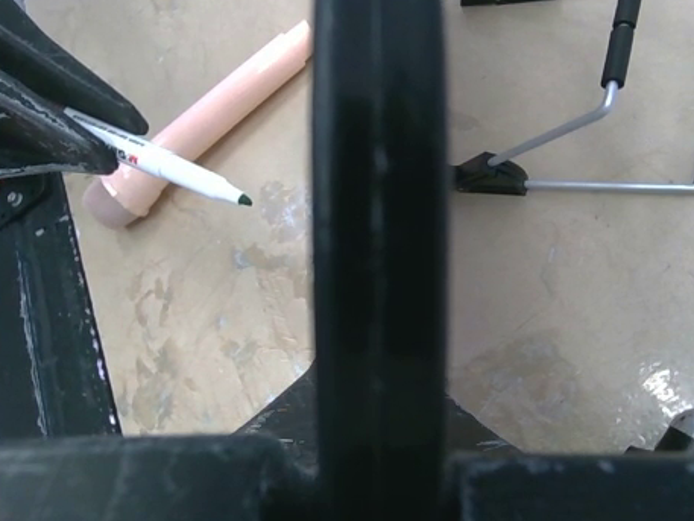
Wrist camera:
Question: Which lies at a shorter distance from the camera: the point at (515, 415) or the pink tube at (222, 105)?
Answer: The point at (515, 415) is closest.

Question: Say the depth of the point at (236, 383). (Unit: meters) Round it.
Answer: The camera is 0.42 m from the point at (236, 383).

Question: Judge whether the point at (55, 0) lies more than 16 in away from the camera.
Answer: Yep

